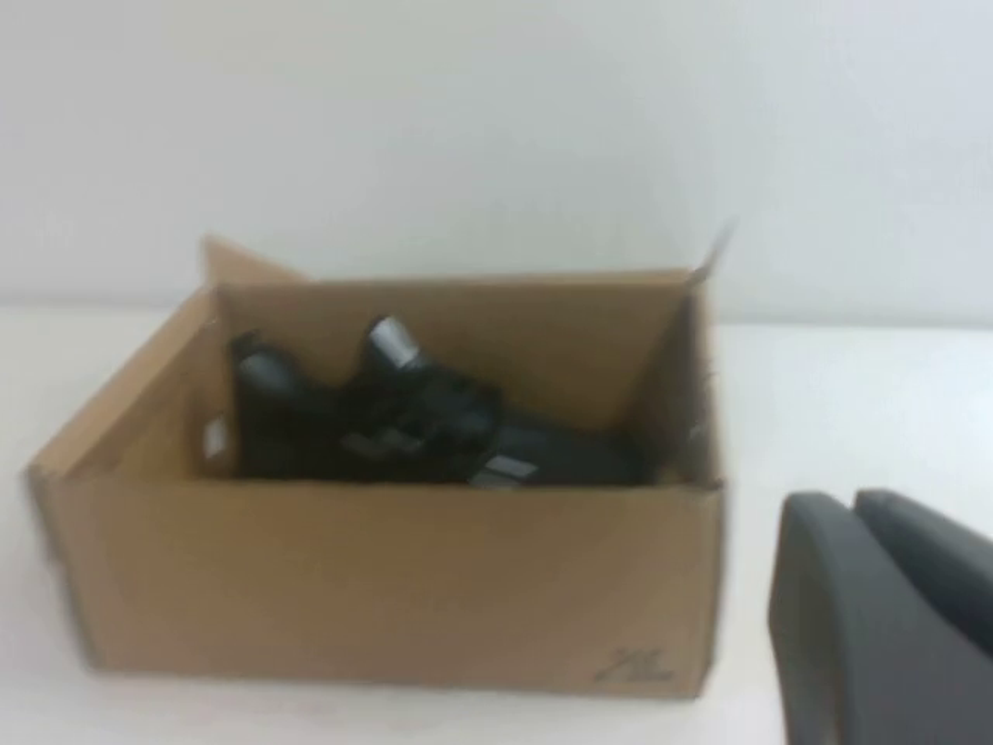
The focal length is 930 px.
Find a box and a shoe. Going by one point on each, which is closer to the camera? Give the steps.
Box: pixel (202, 573), depth ≈ 44.4 cm
Shoe: pixel (411, 419), depth ≈ 54.0 cm
Comparison: 44.4 < 54.0
Closer to the camera: box
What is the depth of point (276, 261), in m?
0.845
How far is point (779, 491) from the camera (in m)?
0.589
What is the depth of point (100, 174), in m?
0.838
